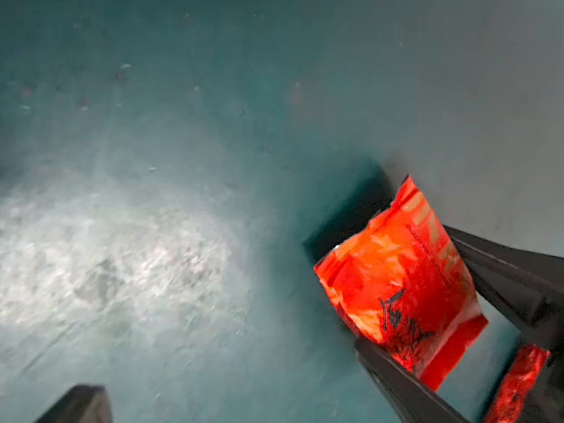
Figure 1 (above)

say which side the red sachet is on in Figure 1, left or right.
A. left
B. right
B
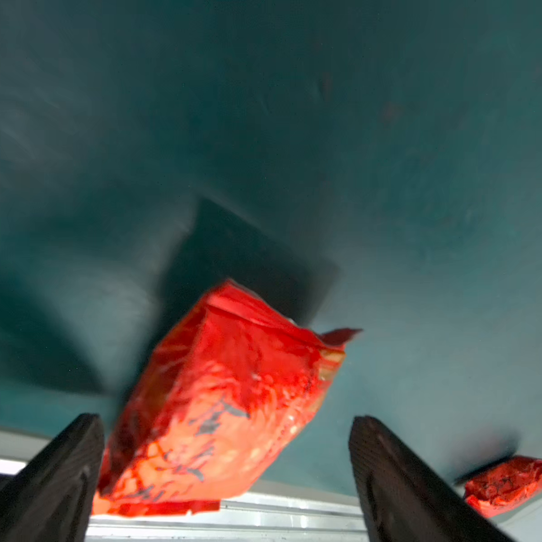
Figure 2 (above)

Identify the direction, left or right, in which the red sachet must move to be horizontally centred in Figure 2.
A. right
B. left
B
